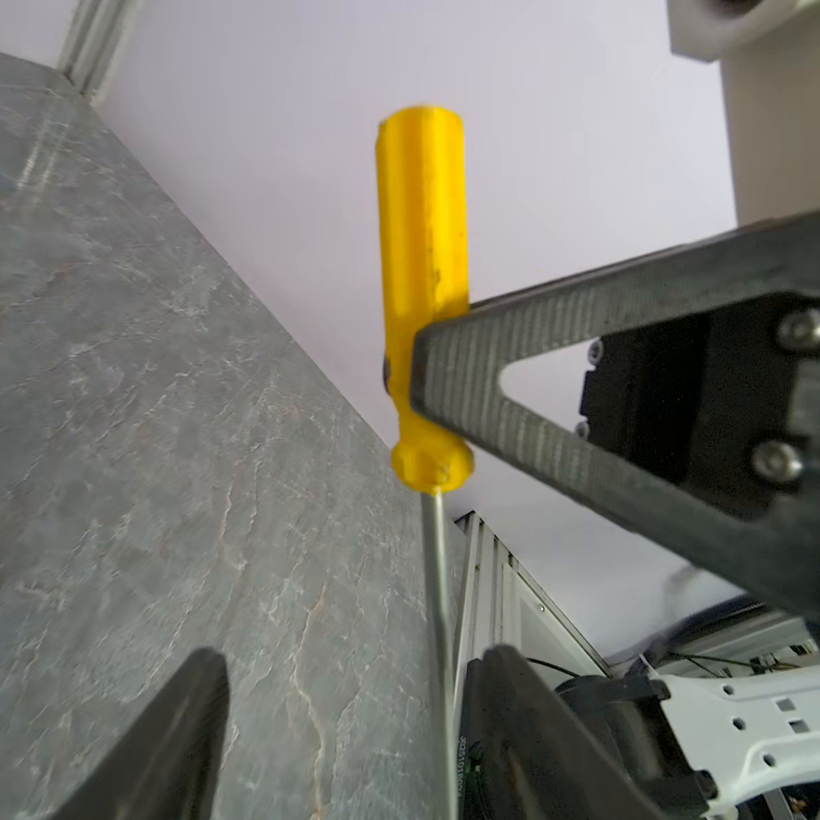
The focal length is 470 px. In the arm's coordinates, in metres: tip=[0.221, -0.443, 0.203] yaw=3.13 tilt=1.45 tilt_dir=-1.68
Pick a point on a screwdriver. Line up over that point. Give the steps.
Screwdriver: pixel (421, 136)
Where the gripper would land: (347, 671)
Error right in the picture ≈ -0.046 m, ignoring height (the point only appears right of the landing spot because of the viewpoint)
Error up in the picture ≈ 0.044 m
Picture right, in the arm's axes = (cos(yaw), sin(yaw)) = (cos(3.13), sin(3.13)) = (-1.000, 0.012)
Picture up, in the arm's axes = (-sin(yaw), cos(yaw)) = (-0.012, -1.000)
Move = error right * picture right + error up * picture up = -0.046 * (-1.000, 0.012) + 0.044 * (-0.012, -1.000) = (0.045, -0.045) m
Target = tip + move = (0.221, -0.443) + (0.045, -0.045) = (0.266, -0.488) m
Length of the move = sqrt(0.045^2 + (-0.045)^2) = 0.064 m
Lined up to begin with (within 0.02 m)? 0.064 >= 0.02, so no
